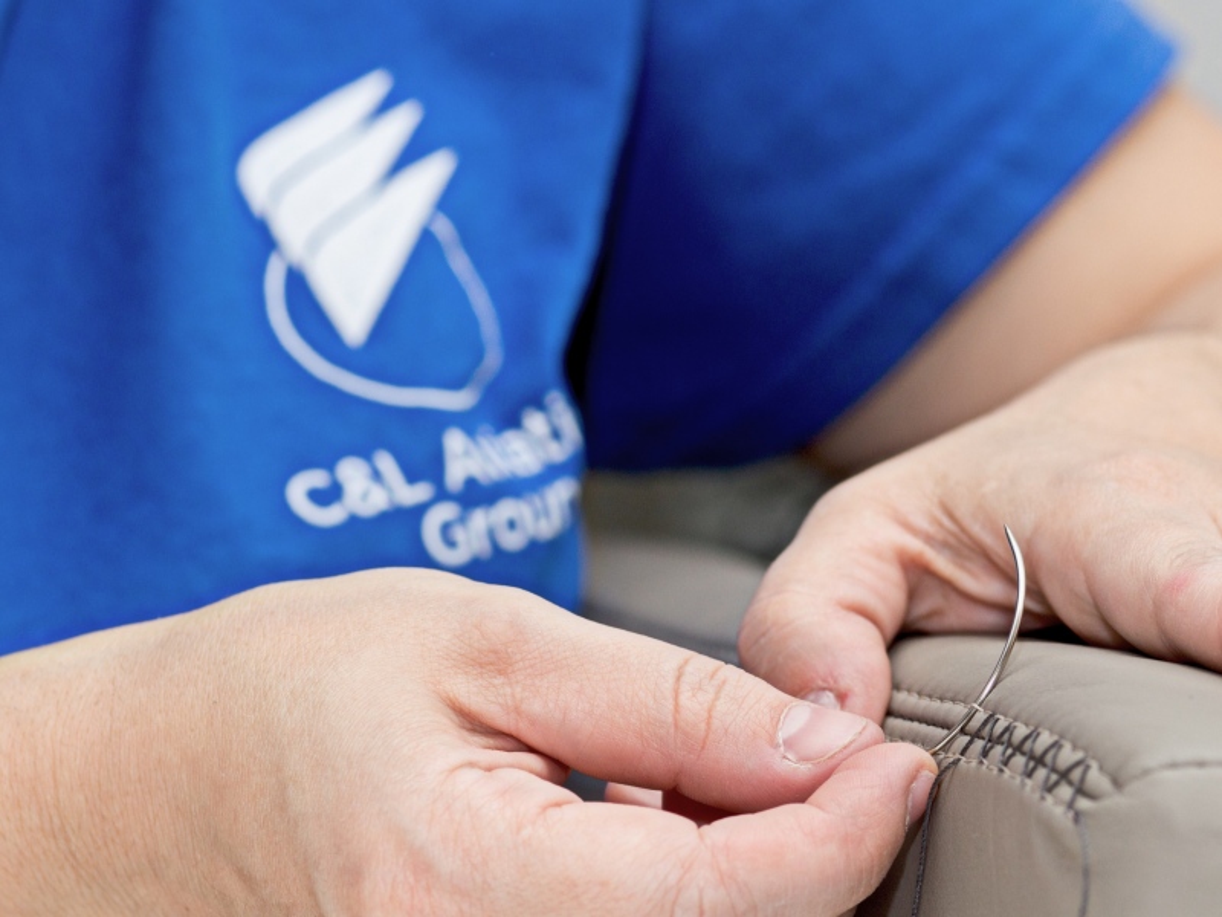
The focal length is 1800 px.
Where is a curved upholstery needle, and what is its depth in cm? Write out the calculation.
Location: (999, 657)
Edges: (941, 752), (1018, 541)
Apparent size = √((1018 − 941)² + (752 − 541)²) = 225 px
Actual size ≈ 3.7 cm
Depth = focal length × actual size ÷ apparent size = 1800 × 3.7 ÷ 225 = 29.6 cm
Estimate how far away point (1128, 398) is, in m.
0.358
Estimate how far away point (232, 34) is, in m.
0.389
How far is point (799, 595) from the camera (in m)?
0.316
